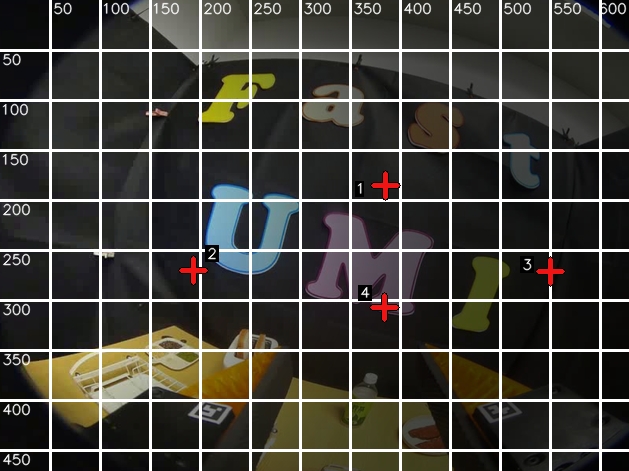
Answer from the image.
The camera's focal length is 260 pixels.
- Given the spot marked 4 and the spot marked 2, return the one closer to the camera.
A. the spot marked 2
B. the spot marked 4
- B. the spot marked 4
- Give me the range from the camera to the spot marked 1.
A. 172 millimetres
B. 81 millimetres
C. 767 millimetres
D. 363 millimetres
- C. 767 millimetres
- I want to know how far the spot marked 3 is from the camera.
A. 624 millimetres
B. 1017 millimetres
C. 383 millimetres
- A. 624 millimetres
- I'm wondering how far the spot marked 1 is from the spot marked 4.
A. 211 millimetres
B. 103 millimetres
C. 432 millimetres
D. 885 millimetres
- C. 432 millimetres
